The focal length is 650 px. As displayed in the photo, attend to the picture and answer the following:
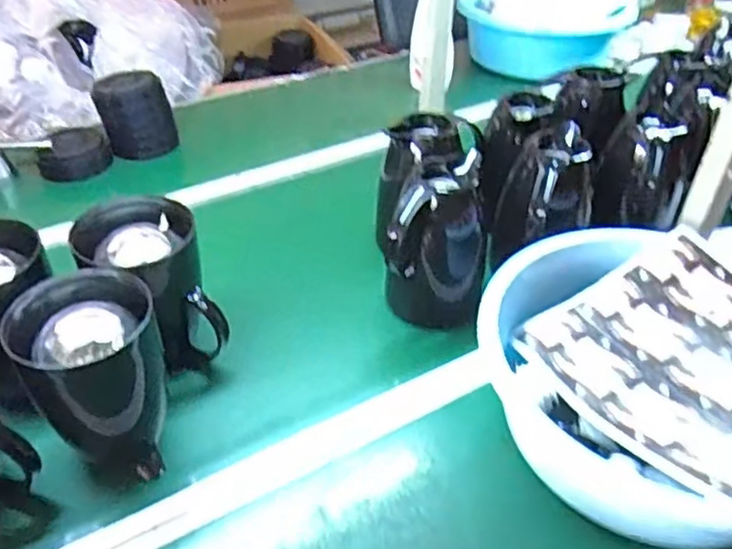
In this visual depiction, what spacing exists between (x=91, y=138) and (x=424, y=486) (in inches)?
33.83

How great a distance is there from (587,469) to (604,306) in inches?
8.27

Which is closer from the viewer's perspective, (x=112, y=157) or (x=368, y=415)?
(x=368, y=415)

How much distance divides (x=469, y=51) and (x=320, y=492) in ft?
4.003

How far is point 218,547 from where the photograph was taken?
609 millimetres

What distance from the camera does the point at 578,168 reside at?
0.836 metres

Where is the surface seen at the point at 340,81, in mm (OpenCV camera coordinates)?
(-60, -455, 1520)

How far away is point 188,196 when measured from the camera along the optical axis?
3.512 feet

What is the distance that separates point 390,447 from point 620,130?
561 millimetres

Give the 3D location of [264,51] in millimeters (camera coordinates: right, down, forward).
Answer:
(-351, -771, 2221)

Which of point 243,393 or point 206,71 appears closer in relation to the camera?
point 243,393

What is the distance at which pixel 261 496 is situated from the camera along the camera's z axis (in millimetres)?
652

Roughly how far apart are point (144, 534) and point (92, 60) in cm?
151.4

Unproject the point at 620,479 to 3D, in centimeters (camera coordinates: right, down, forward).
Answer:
(23.1, 18.6, 59.0)

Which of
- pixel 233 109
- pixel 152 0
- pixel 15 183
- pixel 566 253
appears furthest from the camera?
pixel 152 0

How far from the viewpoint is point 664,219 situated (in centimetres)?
93.5

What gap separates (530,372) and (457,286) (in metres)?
0.175

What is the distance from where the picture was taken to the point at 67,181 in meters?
1.150

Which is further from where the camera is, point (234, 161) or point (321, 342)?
point (234, 161)

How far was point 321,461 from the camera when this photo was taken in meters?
0.682

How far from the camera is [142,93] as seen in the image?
112.8 cm

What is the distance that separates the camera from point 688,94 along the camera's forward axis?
1.000 metres

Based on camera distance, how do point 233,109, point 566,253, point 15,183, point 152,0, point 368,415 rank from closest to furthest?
point 368,415 → point 566,253 → point 15,183 → point 233,109 → point 152,0
